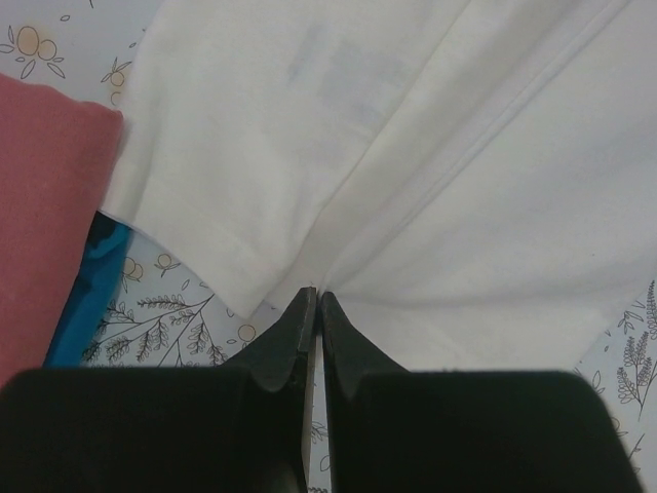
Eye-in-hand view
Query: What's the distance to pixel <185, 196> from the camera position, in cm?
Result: ~19.0 cm
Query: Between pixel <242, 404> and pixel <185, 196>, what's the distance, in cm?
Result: ~17.1 cm
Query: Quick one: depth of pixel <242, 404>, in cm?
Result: ~3.3 cm
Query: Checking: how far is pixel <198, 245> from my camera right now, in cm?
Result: ~19.3 cm
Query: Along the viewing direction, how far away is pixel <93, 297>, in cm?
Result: ~18.9 cm
